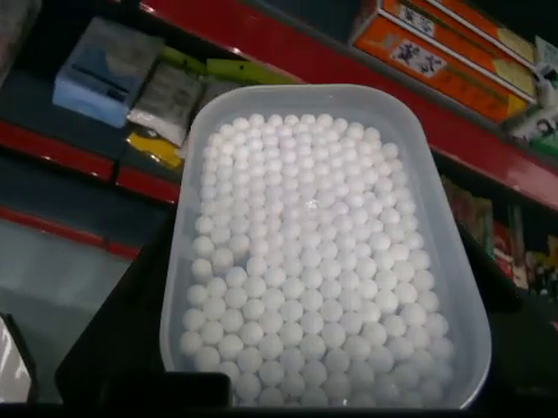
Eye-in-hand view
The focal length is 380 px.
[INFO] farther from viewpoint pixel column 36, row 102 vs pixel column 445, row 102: pixel column 36, row 102
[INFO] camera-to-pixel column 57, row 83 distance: 617 mm
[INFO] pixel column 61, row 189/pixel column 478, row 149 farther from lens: pixel column 61, row 189
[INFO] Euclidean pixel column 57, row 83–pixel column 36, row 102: 56 mm
